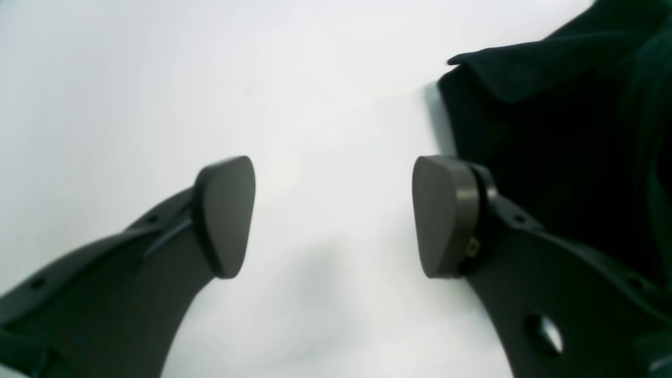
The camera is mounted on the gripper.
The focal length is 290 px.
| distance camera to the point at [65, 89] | 27.8 cm. |
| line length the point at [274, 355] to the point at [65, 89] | 32.5 cm. |
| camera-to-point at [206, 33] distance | 26.3 cm. |
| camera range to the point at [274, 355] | 18.1 cm. |
